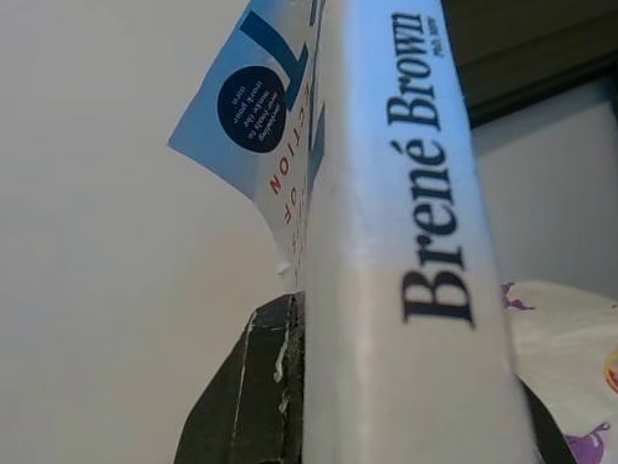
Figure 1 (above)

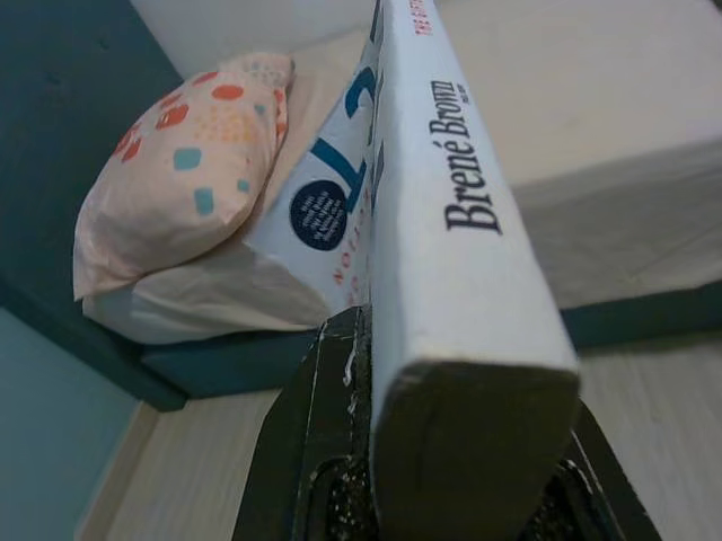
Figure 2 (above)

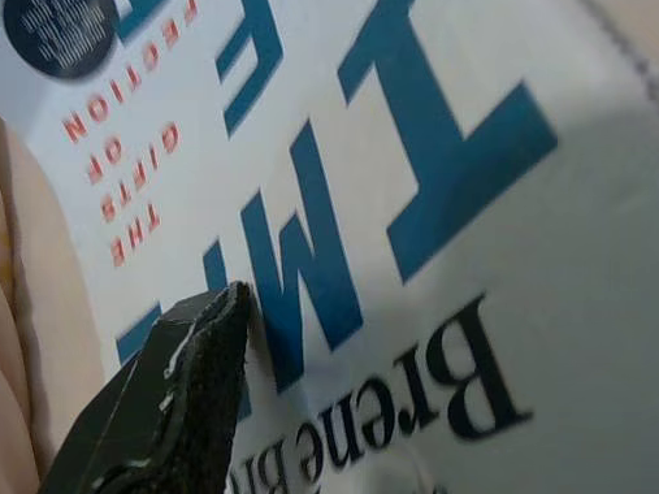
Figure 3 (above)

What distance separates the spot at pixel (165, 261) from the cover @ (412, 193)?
0.074m or so.

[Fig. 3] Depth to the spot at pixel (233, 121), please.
Around 0.125m.

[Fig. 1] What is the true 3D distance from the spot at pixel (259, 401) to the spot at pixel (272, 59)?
~0.110m

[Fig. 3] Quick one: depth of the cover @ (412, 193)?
0.082m or so.

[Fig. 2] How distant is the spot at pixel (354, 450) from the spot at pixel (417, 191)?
It comes to 0.036m.

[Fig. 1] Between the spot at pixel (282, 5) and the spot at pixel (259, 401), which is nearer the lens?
The spot at pixel (259, 401), it seems.

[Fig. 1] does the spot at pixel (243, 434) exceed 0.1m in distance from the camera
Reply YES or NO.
NO

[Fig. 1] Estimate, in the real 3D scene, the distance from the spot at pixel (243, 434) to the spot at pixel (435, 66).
~0.055m

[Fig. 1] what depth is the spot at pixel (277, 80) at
About 0.150m from the camera.

